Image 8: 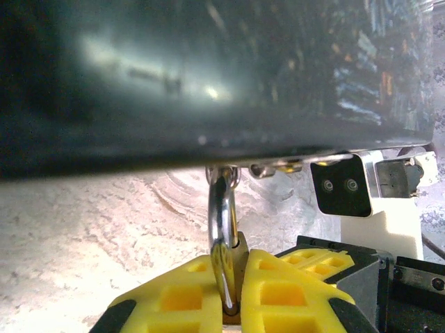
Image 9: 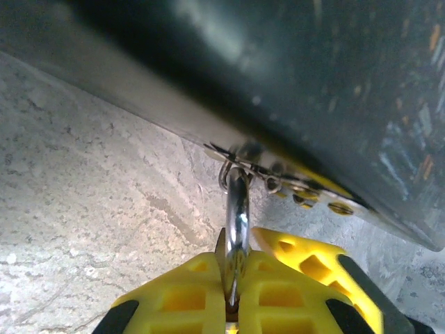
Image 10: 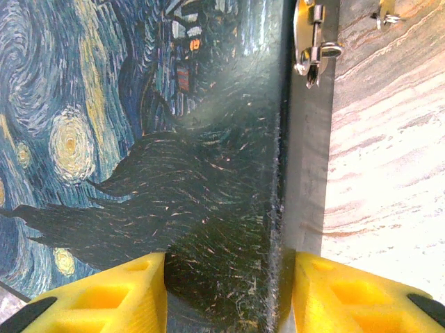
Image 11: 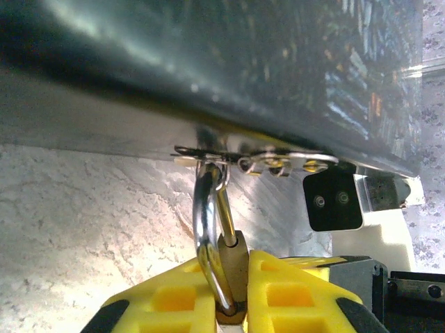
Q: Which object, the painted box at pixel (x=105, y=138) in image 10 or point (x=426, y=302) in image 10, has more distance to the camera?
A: Out of the painted box at pixel (x=105, y=138) in image 10 and point (x=426, y=302) in image 10, the one further from the camera is the painted box at pixel (x=105, y=138) in image 10.
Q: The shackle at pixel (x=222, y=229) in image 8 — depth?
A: The shackle at pixel (x=222, y=229) in image 8 appears at a camera distance of 7.0 cm.
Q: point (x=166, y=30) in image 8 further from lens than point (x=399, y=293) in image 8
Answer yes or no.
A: No
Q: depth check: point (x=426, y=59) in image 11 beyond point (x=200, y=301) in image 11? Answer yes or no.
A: Yes
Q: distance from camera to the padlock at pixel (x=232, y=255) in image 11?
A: The camera is separated from the padlock at pixel (x=232, y=255) in image 11 by 8.6 cm.
